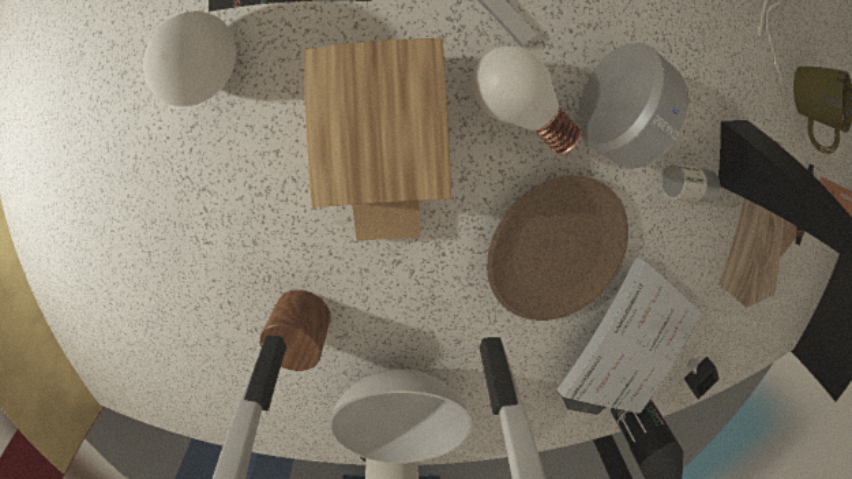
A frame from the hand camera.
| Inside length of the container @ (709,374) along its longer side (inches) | 3 in |
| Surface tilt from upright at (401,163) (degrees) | 77° |
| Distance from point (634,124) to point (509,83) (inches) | 3 in |
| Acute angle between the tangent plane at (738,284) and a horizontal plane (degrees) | 90° |
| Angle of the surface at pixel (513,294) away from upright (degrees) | 70° |
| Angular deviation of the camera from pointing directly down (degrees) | 25° |
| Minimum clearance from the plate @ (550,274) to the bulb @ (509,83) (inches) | 1 in |
